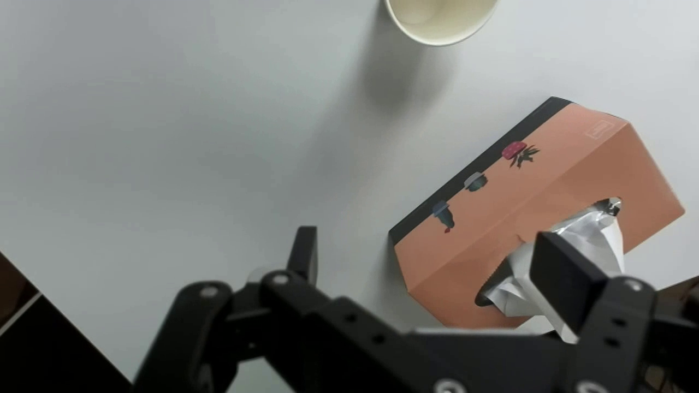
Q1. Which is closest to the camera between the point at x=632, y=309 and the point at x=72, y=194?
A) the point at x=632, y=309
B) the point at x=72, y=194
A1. A)

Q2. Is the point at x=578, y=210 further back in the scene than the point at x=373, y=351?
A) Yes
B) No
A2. A)

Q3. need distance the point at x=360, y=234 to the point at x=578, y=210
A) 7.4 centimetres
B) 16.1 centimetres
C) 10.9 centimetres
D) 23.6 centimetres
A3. D)

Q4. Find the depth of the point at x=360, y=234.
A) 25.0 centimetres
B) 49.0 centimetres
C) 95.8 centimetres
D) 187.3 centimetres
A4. B)

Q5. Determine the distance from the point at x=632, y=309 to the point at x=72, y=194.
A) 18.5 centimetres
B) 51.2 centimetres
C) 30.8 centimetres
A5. B)

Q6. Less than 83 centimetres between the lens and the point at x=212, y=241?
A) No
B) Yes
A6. B)

